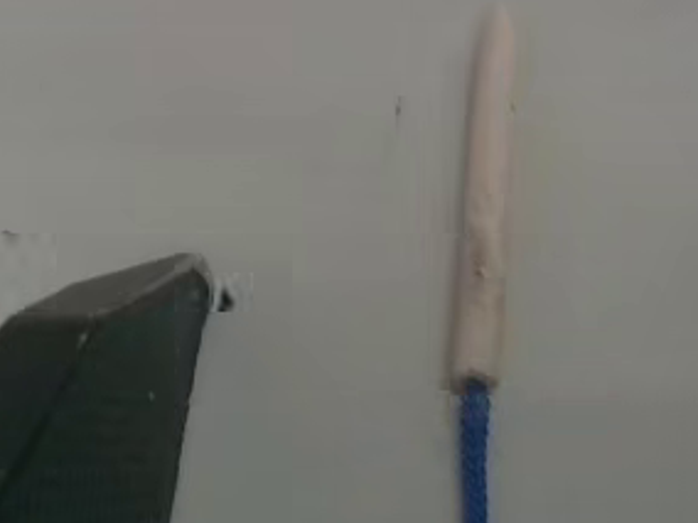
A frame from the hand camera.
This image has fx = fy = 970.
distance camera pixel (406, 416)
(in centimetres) It's 10.1 centimeters away.
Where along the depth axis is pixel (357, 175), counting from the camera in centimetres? Its depth is about 11.7 centimeters.
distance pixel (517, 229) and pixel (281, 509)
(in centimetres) Approximately 4.1 centimeters.
